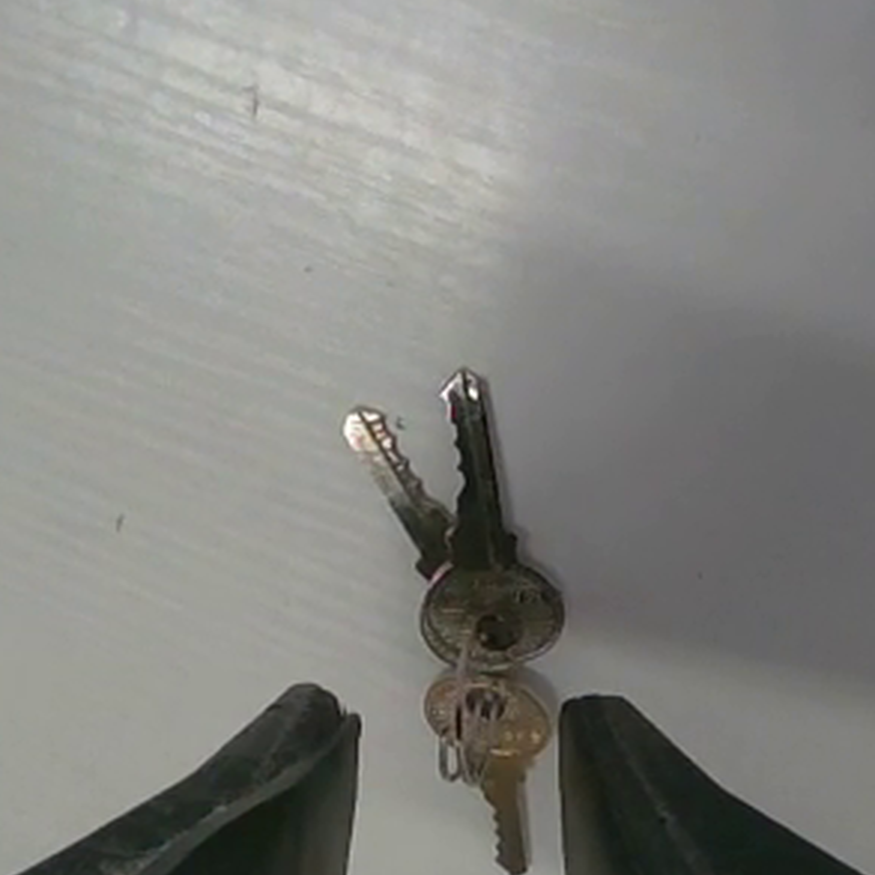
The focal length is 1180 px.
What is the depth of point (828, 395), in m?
0.141
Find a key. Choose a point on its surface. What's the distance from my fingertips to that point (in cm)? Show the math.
Where the fingertips would meet: at (453, 705), depth: about 14.9 cm
Key: at (425, 521), depth: about 16.3 cm
Forward = object depth - fingertip depth = 16.3 - 14.9 = 1.4 cm
Right of the fingertips: about -0.4 cm
Down from the fingertips: about -2.4 cm
Distance = sqrt(forward^2 + right^2 + down^2) = sqrt(1.4^2 + (-0.4)^2 + (-2.4)^2) = 2.8 cm
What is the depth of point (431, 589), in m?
0.167
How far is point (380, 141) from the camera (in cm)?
13.7
